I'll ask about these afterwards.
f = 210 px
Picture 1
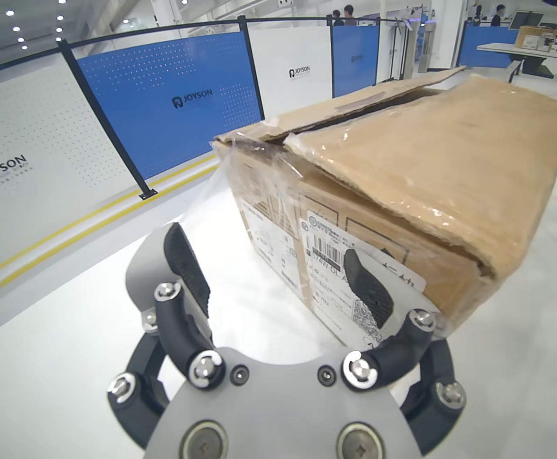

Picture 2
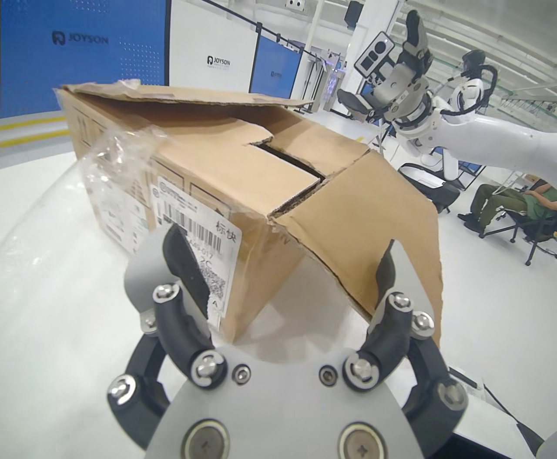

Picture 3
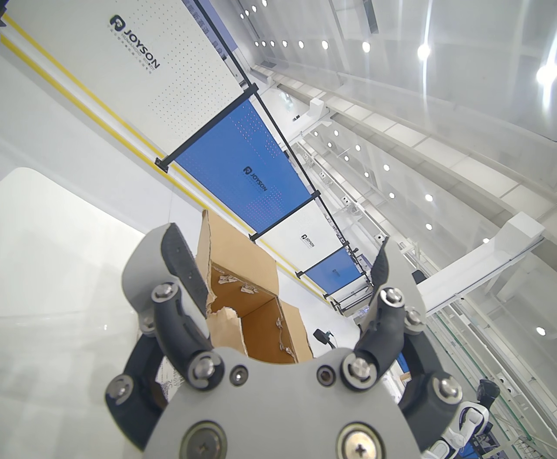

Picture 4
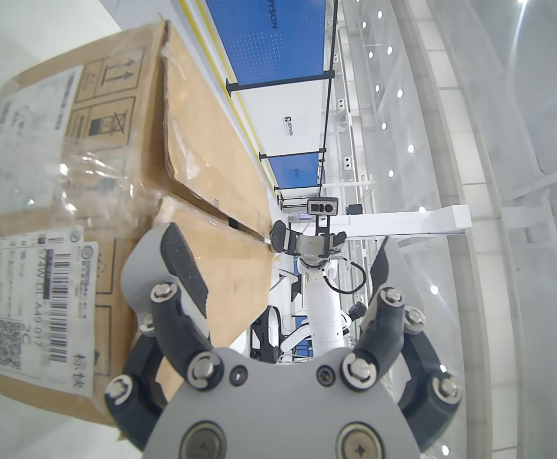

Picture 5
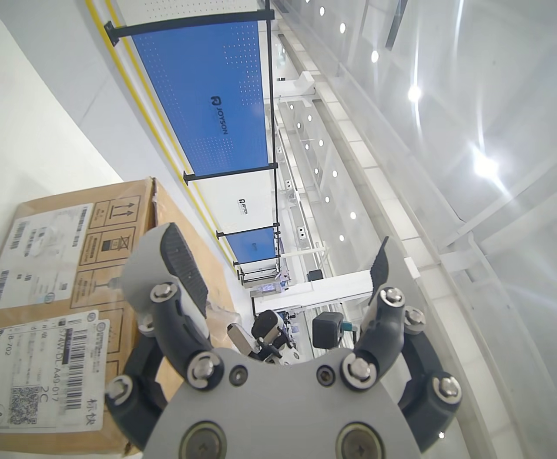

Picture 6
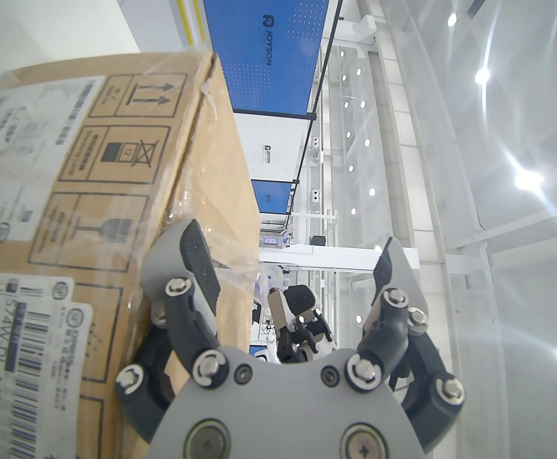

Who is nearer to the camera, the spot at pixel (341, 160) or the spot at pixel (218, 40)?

The spot at pixel (218, 40).

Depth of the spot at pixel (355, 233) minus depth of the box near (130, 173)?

Approximately 8.83 meters.

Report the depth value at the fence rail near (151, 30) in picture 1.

Approximately 1.44 meters.

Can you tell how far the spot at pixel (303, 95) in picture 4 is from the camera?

Approximately 2.38 meters.

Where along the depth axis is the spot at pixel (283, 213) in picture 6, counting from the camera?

Approximately 4.90 meters.

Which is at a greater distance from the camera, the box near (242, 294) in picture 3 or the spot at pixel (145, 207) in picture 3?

The spot at pixel (145, 207) in picture 3.

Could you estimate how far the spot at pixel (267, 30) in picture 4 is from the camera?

Approximately 1.71 meters.

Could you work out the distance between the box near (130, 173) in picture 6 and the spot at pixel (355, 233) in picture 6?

Approximately 9.37 meters.

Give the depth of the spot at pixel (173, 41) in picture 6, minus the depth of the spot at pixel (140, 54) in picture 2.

-0.38 meters.

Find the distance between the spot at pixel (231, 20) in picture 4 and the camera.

Approximately 1.62 meters.

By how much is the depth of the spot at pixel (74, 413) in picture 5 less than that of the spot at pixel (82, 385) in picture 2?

0.02 meters.

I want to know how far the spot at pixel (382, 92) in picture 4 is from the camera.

Approximately 8.08 meters.

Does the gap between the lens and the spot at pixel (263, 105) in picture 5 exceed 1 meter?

Yes.

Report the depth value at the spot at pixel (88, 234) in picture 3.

Approximately 0.40 meters.

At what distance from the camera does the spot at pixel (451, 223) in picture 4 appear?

Approximately 6.12 meters.

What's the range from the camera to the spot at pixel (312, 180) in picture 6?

Approximately 8.73 meters.

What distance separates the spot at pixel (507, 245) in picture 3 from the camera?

Approximately 5.37 meters.

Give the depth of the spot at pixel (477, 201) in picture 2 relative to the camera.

Approximately 2.32 meters.

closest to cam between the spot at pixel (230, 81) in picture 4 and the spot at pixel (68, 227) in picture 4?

The spot at pixel (68, 227) in picture 4.

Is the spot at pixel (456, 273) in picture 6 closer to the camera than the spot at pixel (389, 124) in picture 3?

Yes.

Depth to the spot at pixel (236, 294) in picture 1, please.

Approximately 0.27 meters.

